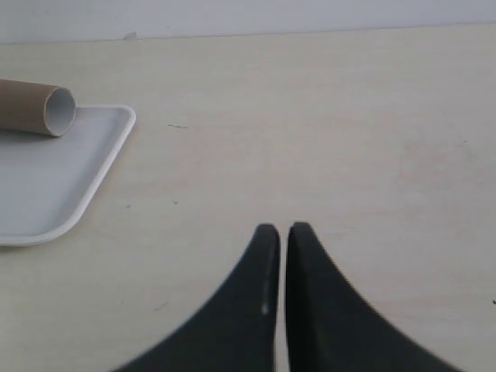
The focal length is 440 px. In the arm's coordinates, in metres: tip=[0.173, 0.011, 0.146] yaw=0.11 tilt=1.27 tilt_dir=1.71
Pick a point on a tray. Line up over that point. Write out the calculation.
Tray: pixel (54, 177)
Where the gripper would land: below the picture
Offset right in the picture ≈ -0.225 m
Offset up in the picture ≈ 0.230 m
Picture right, in the arm's axes = (cos(yaw), sin(yaw)) = (cos(0.11), sin(0.11)) = (0.994, 0.110)
Picture up, in the arm's axes = (-sin(yaw), cos(yaw)) = (-0.110, 0.994)
Move = offset right × picture right + offset up × picture up = -0.225 × (0.994, 0.110) + 0.230 × (-0.110, 0.994) = (-0.249, 0.204) m
Goal = tip + move = (0.173, 0.011) + (-0.249, 0.204) = (-0.076, 0.215) m
Distance to move = √((-0.249)² + 0.204²) = 0.322 m
Lined up before moving (within 0.02 m)? 0.322 ≥ 0.02, so no
